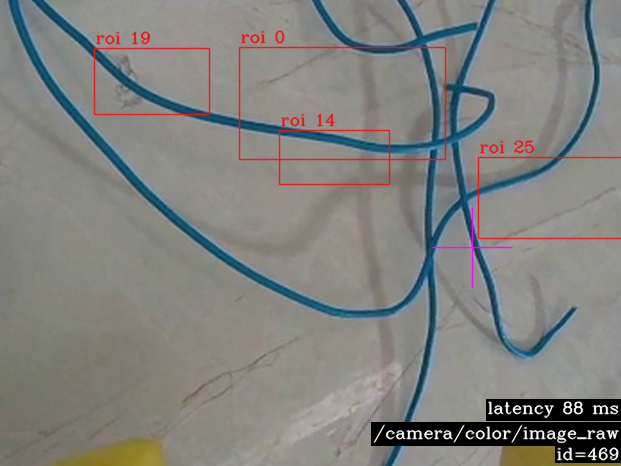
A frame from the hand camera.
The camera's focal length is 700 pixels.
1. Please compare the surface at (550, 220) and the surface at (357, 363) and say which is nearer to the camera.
surface at (357, 363)
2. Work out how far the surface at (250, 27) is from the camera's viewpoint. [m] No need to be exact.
0.17
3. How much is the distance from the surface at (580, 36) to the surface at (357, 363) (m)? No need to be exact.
0.13
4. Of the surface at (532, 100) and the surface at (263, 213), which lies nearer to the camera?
surface at (263, 213)
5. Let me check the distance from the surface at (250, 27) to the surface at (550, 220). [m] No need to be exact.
0.11
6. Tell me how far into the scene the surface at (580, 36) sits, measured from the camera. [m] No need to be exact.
0.23
